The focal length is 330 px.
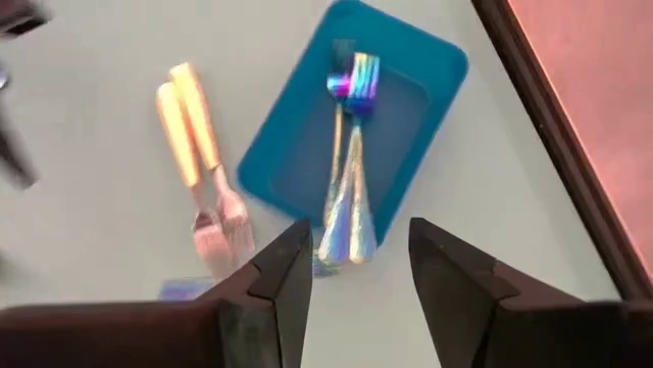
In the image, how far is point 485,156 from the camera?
31.8 centimetres

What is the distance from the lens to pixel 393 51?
0.999 ft

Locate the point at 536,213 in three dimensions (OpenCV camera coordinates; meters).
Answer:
(0.199, 0.029, 0.308)

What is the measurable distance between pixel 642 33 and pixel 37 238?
634 millimetres

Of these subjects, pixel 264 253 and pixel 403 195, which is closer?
pixel 264 253

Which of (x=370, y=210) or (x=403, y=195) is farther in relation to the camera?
(x=370, y=210)

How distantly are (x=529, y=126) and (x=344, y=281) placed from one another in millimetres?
233

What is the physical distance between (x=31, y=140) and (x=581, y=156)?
21.46 inches

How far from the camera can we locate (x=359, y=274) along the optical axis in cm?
30.9

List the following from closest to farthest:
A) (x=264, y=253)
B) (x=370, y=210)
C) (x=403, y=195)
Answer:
(x=264, y=253)
(x=403, y=195)
(x=370, y=210)

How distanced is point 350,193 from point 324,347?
0.482 feet

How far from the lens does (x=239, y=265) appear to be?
0.316 m

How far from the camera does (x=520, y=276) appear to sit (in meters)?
0.066

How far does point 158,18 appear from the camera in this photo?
35.8 cm

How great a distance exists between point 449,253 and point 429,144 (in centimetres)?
23.7

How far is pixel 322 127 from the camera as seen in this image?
0.329 m

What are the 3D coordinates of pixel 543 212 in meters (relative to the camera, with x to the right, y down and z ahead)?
(0.206, 0.028, 0.308)

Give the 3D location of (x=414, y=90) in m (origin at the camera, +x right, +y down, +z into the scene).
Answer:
(0.091, -0.091, 0.329)

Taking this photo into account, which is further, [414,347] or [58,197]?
[58,197]

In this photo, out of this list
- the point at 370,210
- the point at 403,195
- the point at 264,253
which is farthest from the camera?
the point at 370,210

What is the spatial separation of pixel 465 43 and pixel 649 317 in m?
0.356

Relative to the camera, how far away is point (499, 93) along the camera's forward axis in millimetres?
326

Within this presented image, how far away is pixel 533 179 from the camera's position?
312 mm
